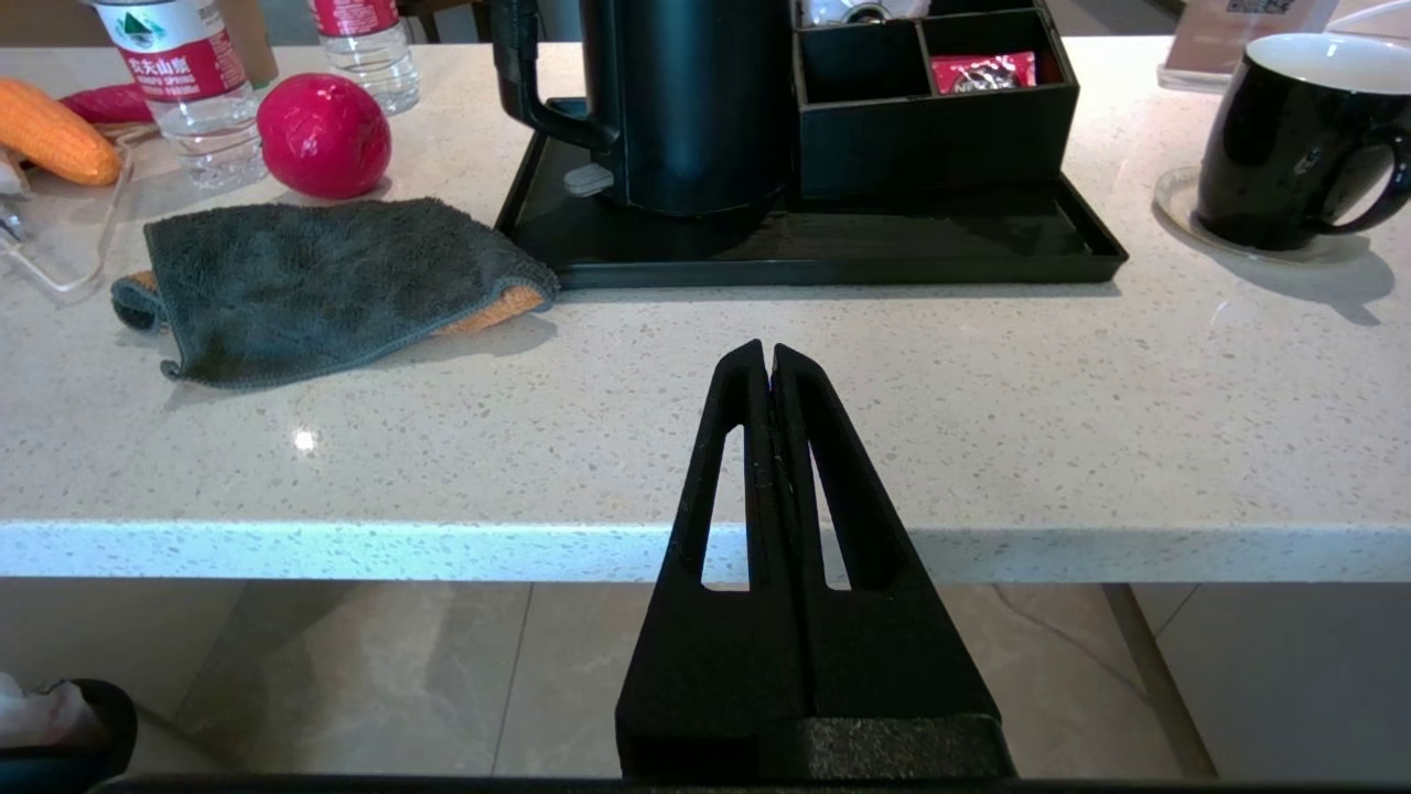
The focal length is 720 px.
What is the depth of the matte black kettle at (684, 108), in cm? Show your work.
Physical span ≈ 17.7 cm
Edges: (505, 108), (793, 108)
Apparent span = 793 − 505 = 288 px
Depth = focal length × physical span ÷ apparent span = 720 × 17.7 ÷ 288 = 44.2 cm
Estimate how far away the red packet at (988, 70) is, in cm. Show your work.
Physical span ≈ 6.4 cm
Edges: (934, 75), (1035, 67)
Apparent span = √((1035 − 934)² + (75 − 67)²) = 101 px
Depth = focal length × physical span ÷ apparent span = 720 × 6.4 ÷ 101 = 45.6 cm
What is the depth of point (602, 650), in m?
1.21
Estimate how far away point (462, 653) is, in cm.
121.9
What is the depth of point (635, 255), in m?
0.44
